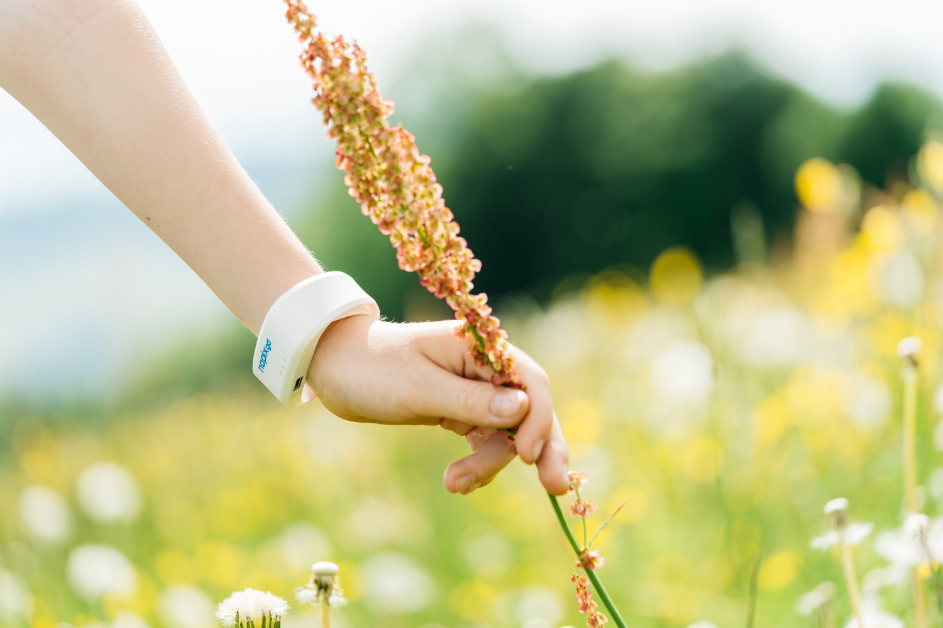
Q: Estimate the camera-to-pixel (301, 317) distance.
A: Roughly 13.4 in.
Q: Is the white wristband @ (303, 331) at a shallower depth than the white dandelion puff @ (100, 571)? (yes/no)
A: Yes.
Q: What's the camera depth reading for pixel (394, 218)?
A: Roughly 11.3 in.
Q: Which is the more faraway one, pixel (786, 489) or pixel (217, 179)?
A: Pixel (786, 489).
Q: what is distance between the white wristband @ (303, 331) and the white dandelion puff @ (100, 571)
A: Roughly 15.4 in.
